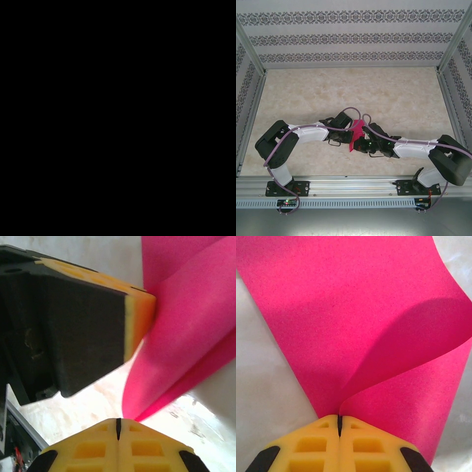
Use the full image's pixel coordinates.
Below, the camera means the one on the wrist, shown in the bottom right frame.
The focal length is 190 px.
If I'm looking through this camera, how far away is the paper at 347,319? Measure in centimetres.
9.0 cm.
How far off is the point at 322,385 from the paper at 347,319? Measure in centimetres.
3.2 cm.
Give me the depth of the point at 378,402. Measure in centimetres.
9.8 cm.
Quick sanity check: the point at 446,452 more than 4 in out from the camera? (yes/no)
Yes.
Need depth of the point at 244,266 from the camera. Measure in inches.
2.8 in.
